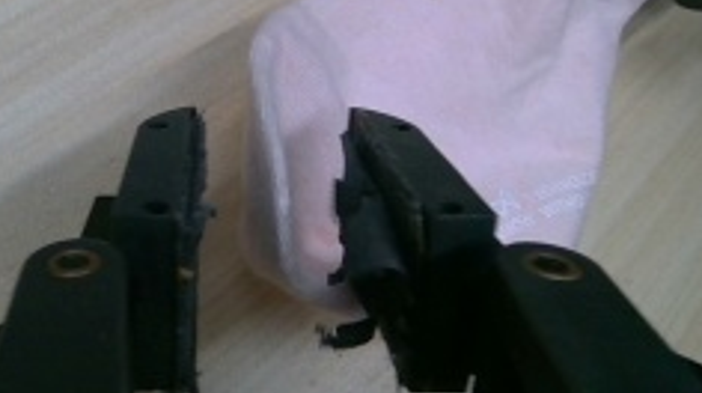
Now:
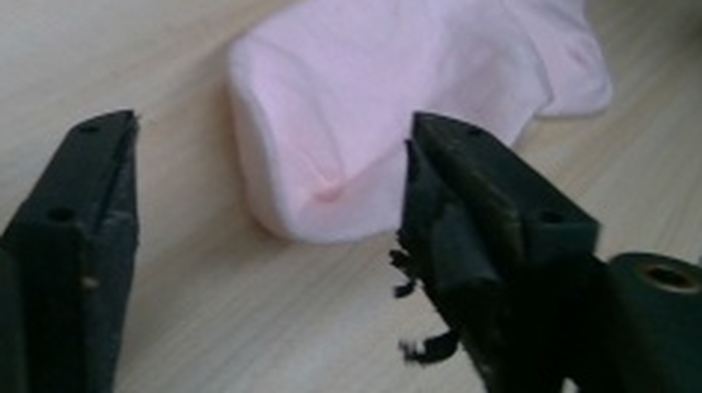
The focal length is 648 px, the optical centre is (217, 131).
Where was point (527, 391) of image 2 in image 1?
on the gripper
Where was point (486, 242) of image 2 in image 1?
on the gripper
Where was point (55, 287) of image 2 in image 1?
on the gripper
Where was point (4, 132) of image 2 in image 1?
out of view
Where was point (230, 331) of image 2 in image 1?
out of view
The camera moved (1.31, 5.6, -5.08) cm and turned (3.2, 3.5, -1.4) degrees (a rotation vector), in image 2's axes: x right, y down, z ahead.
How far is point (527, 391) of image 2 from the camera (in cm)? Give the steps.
Match in image 1: it moves with the camera, so can't triangulate
Depth ≈ 7.6 cm
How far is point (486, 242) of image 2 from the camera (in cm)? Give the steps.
Match in image 1: it moves with the camera, so can't triangulate
Depth ≈ 7.9 cm
